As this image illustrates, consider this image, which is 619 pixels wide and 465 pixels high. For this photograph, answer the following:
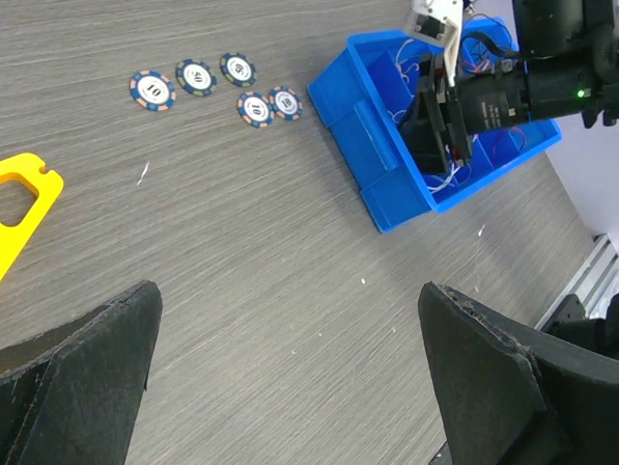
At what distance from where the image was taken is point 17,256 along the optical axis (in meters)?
0.308

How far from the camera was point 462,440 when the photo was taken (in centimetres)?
11.2

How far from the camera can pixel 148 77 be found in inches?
15.92

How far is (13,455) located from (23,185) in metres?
0.308

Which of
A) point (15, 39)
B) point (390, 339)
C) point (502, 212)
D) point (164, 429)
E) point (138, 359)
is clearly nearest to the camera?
point (138, 359)

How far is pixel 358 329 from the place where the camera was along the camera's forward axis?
45.1 cm

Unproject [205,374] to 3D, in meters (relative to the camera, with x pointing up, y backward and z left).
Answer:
(-0.113, -0.356, 0.083)

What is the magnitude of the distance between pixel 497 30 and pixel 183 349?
61.4 centimetres

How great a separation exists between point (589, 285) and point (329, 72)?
572 mm

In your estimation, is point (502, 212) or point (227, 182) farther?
point (502, 212)

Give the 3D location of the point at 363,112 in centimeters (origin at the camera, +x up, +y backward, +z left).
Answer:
(12.2, -45.8, -5.5)

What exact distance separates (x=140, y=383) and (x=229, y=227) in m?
0.285

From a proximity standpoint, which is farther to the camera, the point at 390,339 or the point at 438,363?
the point at 390,339

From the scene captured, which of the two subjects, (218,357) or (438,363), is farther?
(218,357)

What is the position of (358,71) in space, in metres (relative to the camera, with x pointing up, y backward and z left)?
(0.159, -0.444, -0.048)

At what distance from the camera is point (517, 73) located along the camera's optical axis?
389 mm

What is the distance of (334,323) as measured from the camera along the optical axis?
438mm

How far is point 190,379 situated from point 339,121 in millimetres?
306

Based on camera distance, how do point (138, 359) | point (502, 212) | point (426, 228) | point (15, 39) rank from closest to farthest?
point (138, 359) < point (15, 39) < point (426, 228) < point (502, 212)

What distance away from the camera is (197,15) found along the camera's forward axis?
1.501 feet

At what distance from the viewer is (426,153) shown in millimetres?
453

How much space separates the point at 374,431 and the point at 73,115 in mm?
387

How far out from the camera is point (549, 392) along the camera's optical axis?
0.075m
